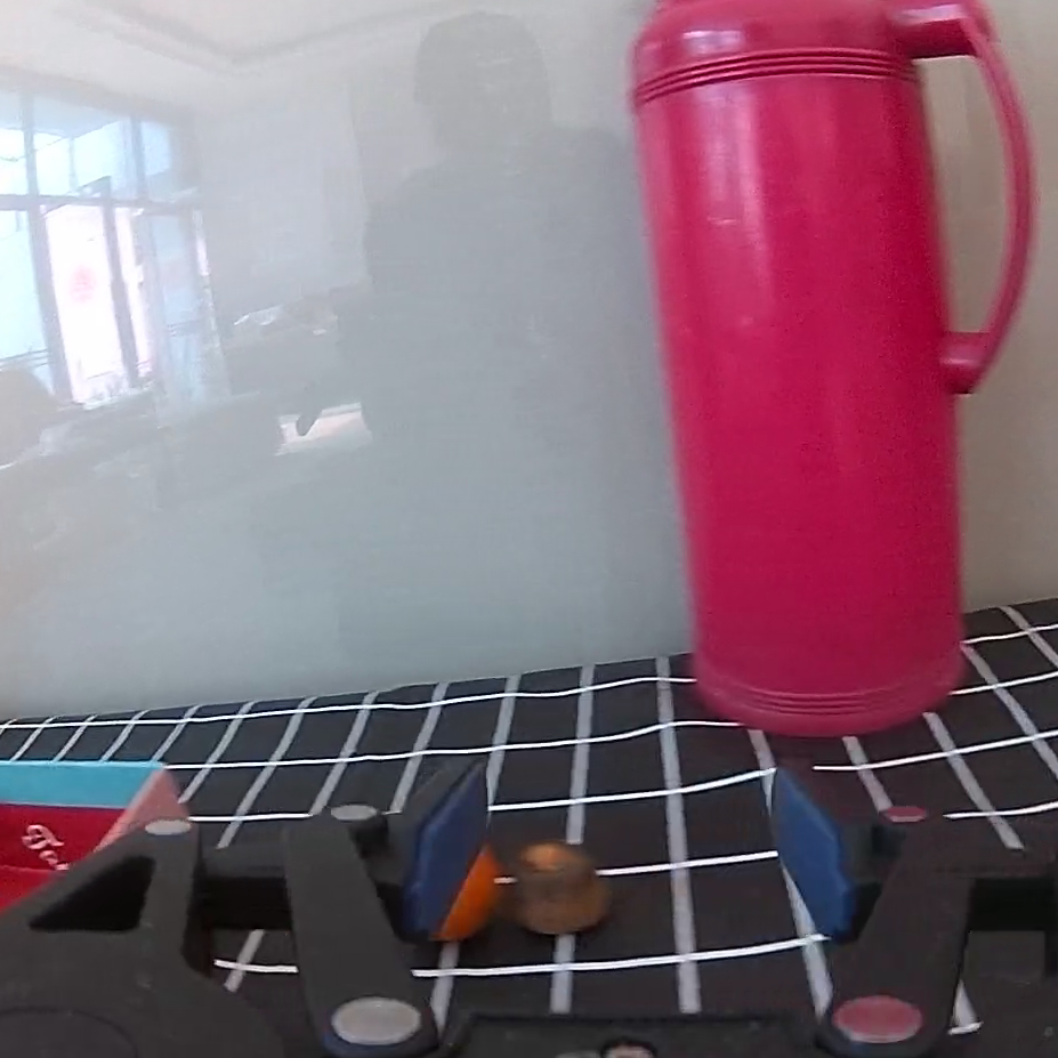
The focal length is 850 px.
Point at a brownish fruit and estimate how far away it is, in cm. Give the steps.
Location: (558, 890)
Edges: (511, 887), (607, 887)
Size in pixels = 607 - 511 = 96 px
True size ~ 3.2 cm
Distance = focal length * true size / size in pixels = 850 * 3.2 / 96 = 28.3 cm
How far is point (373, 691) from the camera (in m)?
0.479
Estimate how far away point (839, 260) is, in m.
0.302
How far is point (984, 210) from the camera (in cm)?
40.2
